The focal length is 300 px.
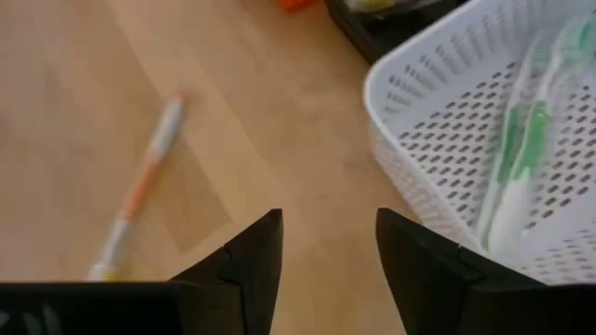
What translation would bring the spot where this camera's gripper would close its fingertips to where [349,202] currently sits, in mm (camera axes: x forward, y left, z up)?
(119, -28, -7)

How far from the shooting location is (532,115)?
22.1 cm

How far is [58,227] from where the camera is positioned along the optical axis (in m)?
0.26

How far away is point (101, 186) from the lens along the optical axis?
0.26m

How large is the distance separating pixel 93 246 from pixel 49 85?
0.17 m

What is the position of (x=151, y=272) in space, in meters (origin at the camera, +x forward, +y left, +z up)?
(0.235, 0.116, -0.081)

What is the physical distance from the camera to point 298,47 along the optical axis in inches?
10.56

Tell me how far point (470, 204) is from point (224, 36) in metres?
0.25

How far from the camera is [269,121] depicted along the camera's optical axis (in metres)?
0.25

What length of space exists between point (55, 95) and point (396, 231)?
1.140 feet

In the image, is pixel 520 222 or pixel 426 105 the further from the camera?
pixel 426 105

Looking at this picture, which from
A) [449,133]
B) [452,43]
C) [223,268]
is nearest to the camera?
[223,268]

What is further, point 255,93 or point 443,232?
point 255,93

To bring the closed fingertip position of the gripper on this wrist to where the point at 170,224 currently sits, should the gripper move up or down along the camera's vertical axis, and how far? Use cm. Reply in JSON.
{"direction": "down", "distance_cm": 2.7}

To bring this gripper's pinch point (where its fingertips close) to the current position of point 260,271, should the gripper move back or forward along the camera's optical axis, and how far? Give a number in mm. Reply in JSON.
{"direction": "back", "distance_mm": 39}

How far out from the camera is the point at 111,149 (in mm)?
268

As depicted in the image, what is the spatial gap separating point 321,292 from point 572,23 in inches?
10.45

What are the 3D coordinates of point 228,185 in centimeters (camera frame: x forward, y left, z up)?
(24.5, 5.7, -1.4)

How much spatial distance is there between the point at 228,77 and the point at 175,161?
0.09 metres

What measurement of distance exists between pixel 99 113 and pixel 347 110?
229 mm

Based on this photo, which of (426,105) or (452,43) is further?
(426,105)

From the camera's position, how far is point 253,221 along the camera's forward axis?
235 mm

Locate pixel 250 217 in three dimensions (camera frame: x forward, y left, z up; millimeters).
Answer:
(236, 38, -38)

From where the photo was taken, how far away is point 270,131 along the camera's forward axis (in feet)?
0.82

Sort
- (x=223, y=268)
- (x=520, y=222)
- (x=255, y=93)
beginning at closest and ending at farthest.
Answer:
(x=223, y=268), (x=520, y=222), (x=255, y=93)

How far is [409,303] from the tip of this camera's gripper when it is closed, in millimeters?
39

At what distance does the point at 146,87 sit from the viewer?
0.28 m
